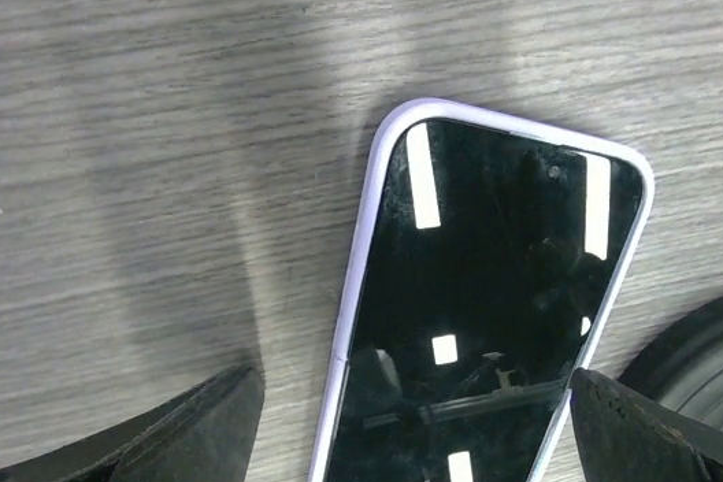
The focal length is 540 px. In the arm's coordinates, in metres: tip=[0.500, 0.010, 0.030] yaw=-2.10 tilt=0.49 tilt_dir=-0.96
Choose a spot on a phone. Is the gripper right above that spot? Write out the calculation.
Phone: pixel (479, 345)
Where the gripper would land: (413, 371)
Error right in the picture ≈ 0.019 m
Error up in the picture ≈ 0.005 m
Picture right, in the arm's axes = (cos(yaw), sin(yaw)) = (cos(-2.10), sin(-2.10)) = (-0.505, -0.863)
Picture up, in the arm's axes = (-sin(yaw), cos(yaw)) = (0.863, -0.505)
Move = error right × picture right + error up × picture up = 0.019 × (-0.505, -0.863) + 0.005 × (0.863, -0.505) = (-0.005, -0.019) m
New position = tip + move = (0.500, 0.010) + (-0.005, -0.019) = (0.495, -0.009) m
Length of the move = √((-0.005)² + (-0.019)²) = 0.01965 m
Lined up (within 0.02 m)? 0.01965 < 0.02, so yes
